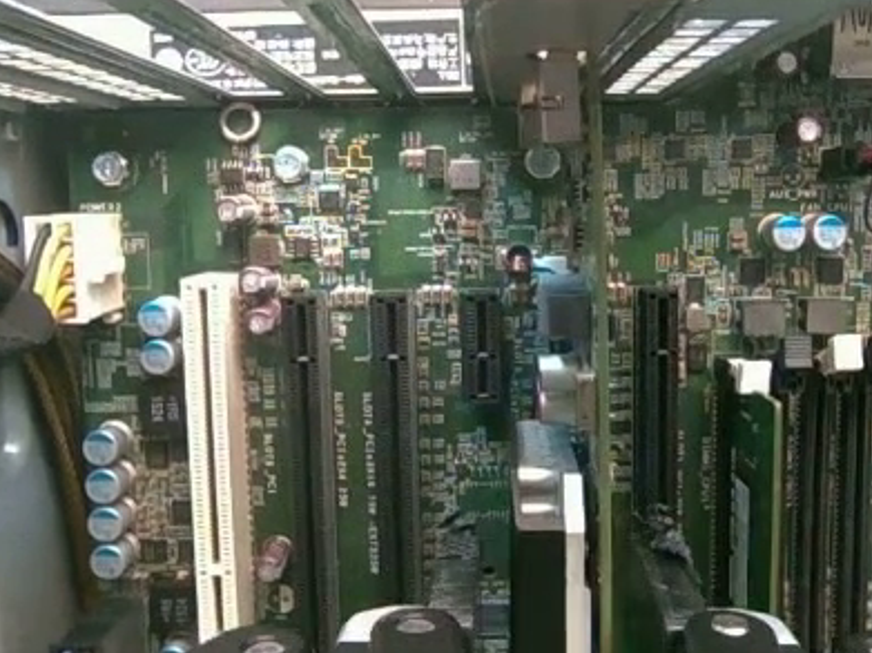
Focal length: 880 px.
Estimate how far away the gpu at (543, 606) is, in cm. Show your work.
Real size ~ 1.2 cm
Endpoints: (511, 606), (589, 606)
Size in the image = 589 - 511 = 78 px
Depth = focal length * real size / size in the image = 880 * 1.2 / 78 = 13.5 cm
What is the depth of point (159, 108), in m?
0.20
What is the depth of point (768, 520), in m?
0.18
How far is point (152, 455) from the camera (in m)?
0.21
